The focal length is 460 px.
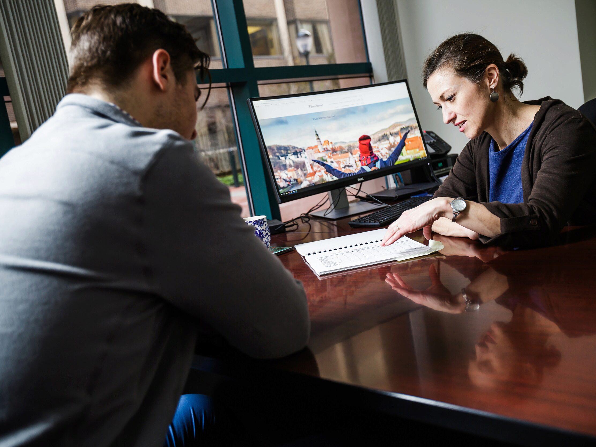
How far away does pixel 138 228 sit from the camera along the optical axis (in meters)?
0.57

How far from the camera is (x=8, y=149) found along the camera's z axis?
162 cm

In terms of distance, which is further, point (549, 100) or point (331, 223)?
point (331, 223)

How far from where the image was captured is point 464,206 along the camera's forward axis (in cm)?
116

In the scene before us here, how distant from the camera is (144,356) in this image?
2.05ft

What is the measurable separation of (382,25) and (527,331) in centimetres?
252

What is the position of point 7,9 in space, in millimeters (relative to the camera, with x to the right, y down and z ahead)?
(-958, -706, 1525)

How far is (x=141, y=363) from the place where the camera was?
618 mm

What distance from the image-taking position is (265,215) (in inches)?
93.2

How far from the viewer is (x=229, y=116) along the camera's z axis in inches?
92.9

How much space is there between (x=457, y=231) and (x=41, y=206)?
104cm

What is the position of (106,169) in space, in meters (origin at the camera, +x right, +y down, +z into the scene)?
(-0.24, -0.07, 0.57)

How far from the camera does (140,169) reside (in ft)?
1.86

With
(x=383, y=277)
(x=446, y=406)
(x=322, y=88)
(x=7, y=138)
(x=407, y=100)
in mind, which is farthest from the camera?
(x=322, y=88)

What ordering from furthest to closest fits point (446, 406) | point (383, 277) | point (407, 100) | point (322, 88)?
point (322, 88)
point (407, 100)
point (383, 277)
point (446, 406)

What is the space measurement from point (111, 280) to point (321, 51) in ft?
8.28

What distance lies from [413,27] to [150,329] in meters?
2.77

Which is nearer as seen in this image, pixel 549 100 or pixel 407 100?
pixel 549 100

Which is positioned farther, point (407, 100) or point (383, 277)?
point (407, 100)

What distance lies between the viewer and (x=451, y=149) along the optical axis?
2360 mm

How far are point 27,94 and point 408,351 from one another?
5.05ft

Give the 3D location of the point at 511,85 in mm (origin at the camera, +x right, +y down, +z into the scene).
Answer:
(684, -442, 1490)

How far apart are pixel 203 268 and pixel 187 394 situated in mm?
566
